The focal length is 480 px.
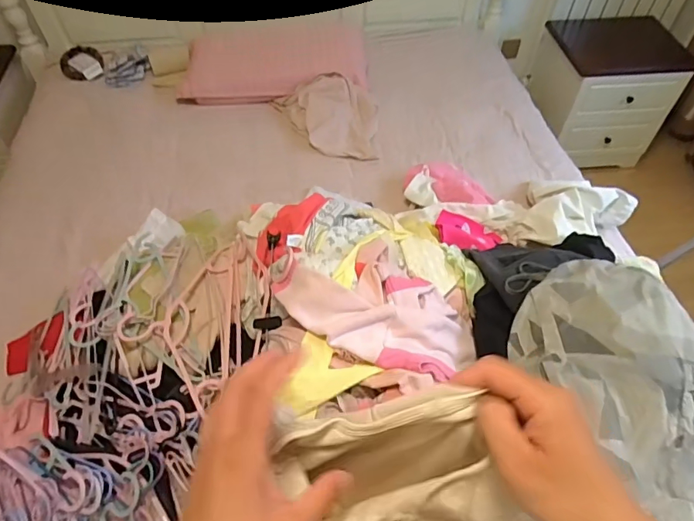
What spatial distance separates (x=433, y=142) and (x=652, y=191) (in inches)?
48.02

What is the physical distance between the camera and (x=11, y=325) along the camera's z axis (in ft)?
3.764

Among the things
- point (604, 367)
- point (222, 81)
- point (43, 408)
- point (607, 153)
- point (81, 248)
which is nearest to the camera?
point (604, 367)

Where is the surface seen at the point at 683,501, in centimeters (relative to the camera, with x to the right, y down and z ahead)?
(46.3, 33.1, 65.5)

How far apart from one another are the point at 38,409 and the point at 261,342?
0.484 metres

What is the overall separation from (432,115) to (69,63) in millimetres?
1288

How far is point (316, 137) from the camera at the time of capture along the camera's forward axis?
59.12 inches

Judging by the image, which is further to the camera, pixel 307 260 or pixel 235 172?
pixel 235 172

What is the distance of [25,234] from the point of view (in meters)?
1.227

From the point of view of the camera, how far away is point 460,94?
5.676 ft

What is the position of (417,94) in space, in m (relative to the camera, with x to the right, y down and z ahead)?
(0.256, -0.600, 1.725)

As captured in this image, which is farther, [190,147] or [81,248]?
[190,147]

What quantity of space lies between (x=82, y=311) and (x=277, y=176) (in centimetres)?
67.5

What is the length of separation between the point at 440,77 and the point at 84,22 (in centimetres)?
134.3

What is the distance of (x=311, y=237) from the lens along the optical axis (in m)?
0.871

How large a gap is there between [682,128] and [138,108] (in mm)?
2275

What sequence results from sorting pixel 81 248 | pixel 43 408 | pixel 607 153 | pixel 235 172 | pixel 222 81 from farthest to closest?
pixel 607 153 > pixel 222 81 > pixel 235 172 > pixel 81 248 > pixel 43 408

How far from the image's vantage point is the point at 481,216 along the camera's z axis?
1.251m

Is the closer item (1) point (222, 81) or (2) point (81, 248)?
(2) point (81, 248)

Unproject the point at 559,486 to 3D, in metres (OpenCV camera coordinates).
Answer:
(0.122, 0.130, 0.274)

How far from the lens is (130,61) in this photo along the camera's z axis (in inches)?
67.09

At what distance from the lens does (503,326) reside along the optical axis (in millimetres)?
833

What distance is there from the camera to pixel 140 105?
1619 millimetres
